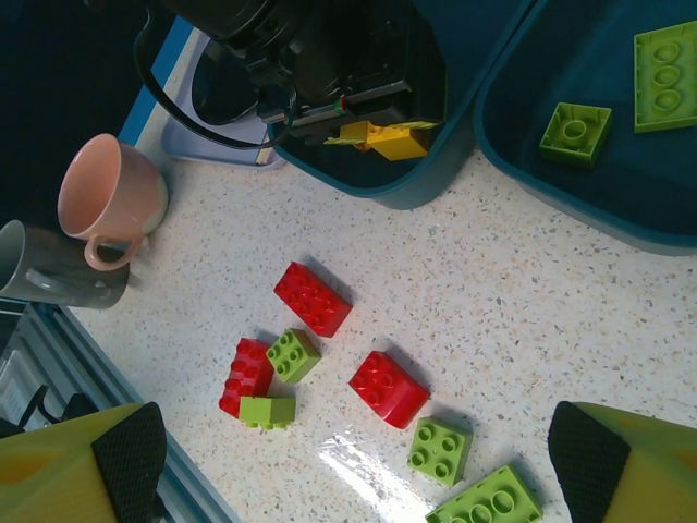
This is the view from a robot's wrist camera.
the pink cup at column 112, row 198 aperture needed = 119 mm.
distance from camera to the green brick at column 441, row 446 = 262 mm.
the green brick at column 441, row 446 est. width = 34 mm.
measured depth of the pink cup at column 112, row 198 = 425 mm.
